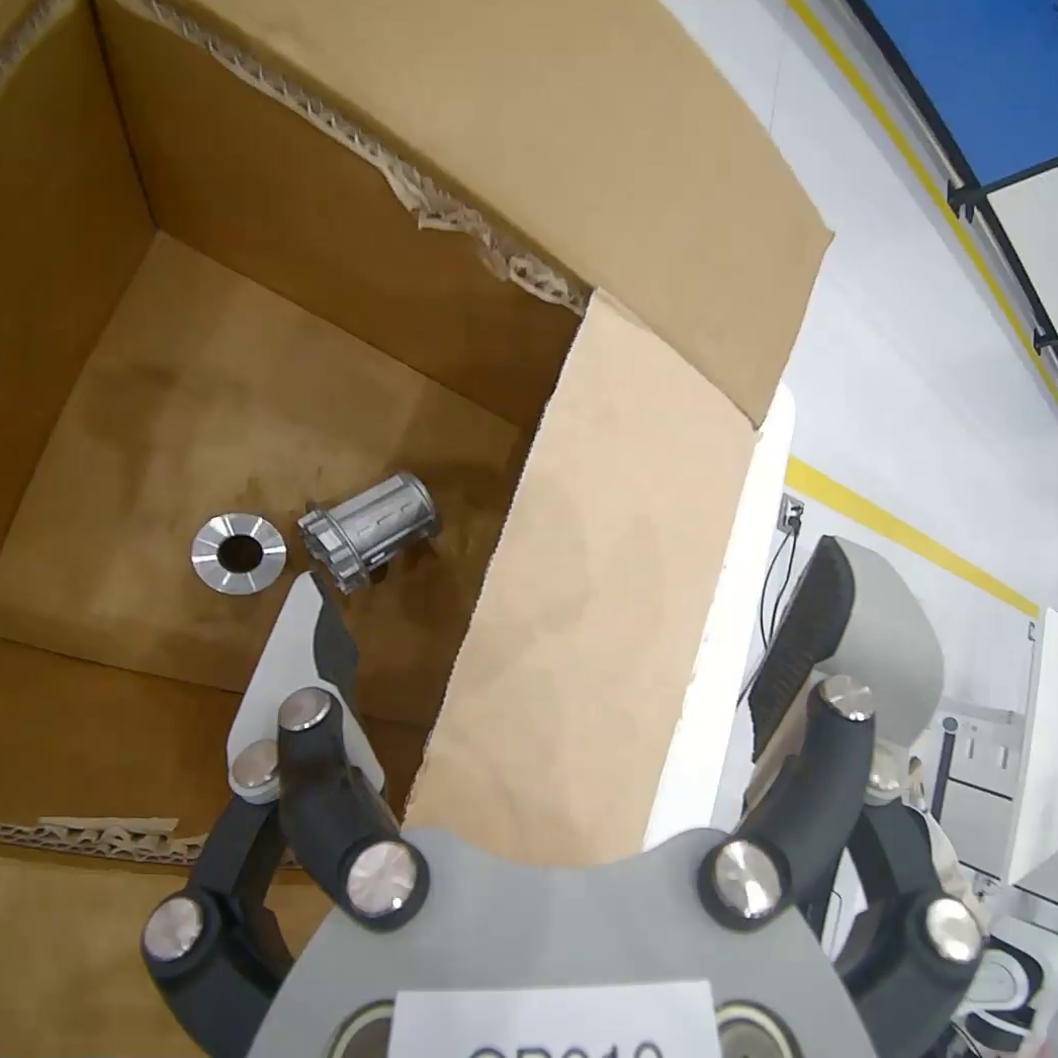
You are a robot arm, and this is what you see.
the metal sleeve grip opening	43 millimeters
